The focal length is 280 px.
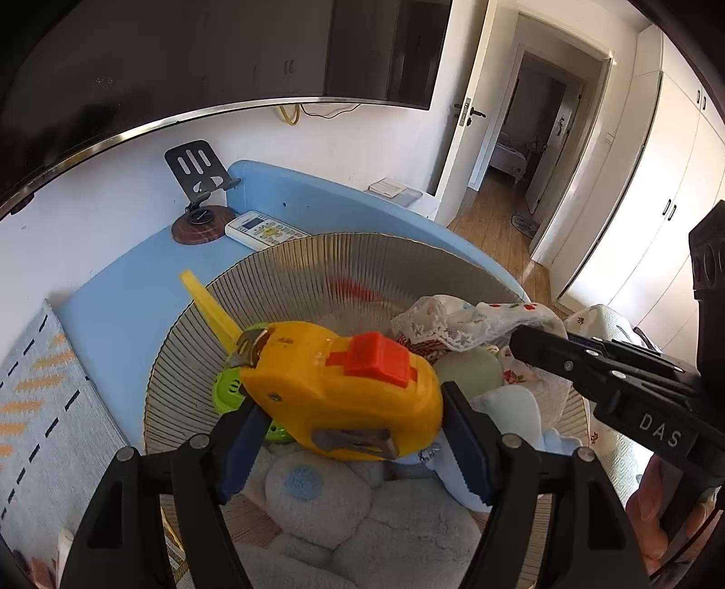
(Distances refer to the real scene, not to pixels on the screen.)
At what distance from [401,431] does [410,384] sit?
0.02 metres

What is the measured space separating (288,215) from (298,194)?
0.114 feet

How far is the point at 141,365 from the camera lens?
0.598ft

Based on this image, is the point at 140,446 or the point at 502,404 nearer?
the point at 502,404

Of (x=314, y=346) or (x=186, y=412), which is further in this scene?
(x=186, y=412)

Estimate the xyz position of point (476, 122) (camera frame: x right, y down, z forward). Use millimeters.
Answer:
(700, -1094, 1217)

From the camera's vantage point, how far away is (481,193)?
277.2 centimetres

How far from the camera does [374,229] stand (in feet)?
0.87

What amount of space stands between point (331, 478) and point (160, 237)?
14.04 inches

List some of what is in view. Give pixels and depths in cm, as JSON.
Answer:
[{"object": "ribbed round bowl", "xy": [317, 258], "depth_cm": 22.1}, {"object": "green gadget", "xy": [231, 385], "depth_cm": 14.5}, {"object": "lacy floral cloth", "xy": [471, 317], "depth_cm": 13.2}, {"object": "blue table", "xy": [132, 295], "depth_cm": 22.7}, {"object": "yellow tape measure", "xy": [345, 399], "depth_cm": 8.4}, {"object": "pale blue plush toy", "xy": [326, 503], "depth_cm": 9.8}]

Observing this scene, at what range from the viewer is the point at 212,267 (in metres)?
0.28

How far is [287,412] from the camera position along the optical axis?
95 millimetres

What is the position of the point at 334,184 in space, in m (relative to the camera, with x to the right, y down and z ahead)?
(-0.022, -0.134, 0.271)

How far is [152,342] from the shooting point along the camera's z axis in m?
0.20

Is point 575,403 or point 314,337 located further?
point 575,403

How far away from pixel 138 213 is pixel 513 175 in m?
4.62

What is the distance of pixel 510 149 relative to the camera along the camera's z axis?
3309 mm

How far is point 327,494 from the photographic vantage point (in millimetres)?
100
